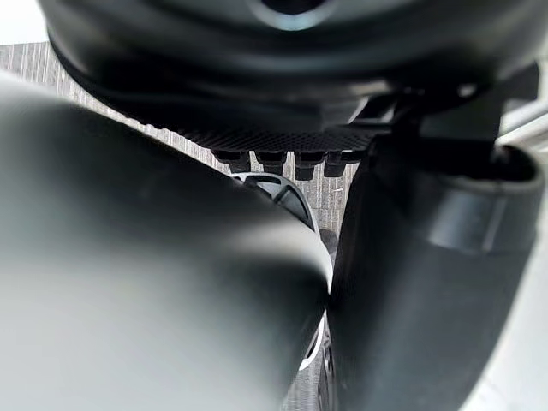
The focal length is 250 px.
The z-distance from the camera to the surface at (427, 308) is 0.046 m.
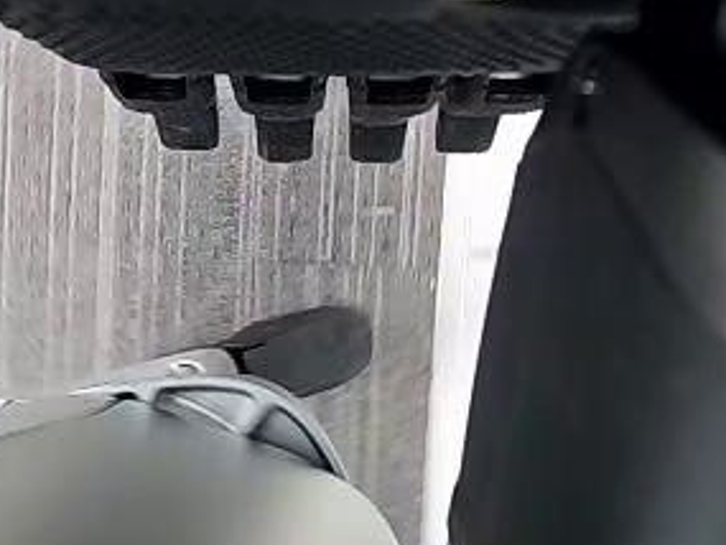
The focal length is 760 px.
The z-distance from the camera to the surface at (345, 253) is 0.590 m.
